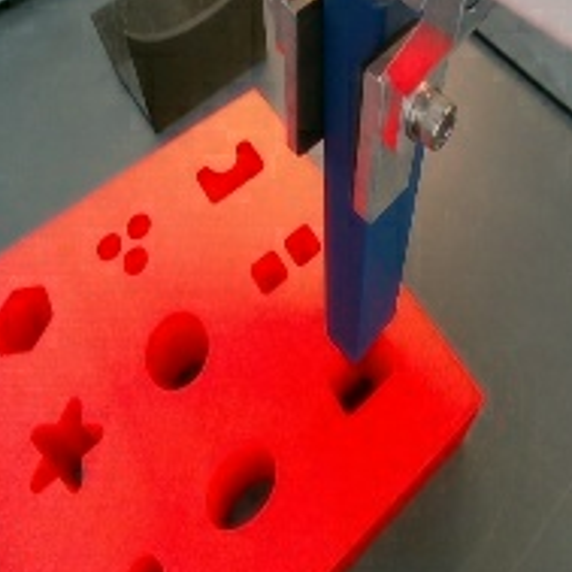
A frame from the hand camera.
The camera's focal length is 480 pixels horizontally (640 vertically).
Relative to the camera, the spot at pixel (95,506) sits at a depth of 24.0cm.
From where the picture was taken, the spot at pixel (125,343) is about 27.4cm away.
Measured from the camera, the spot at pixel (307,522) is 22.9cm away.
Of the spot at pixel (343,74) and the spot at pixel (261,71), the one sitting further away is the spot at pixel (261,71).
